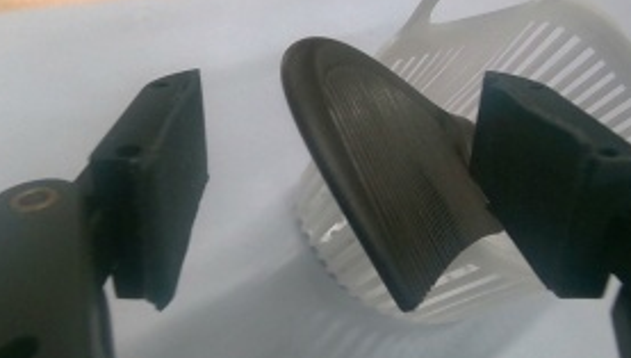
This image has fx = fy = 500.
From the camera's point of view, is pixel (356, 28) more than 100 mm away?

yes

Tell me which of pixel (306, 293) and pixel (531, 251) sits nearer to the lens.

pixel (531, 251)

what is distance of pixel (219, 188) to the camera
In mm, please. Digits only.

214

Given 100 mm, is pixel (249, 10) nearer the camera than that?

no

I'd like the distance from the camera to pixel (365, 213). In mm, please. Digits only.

69

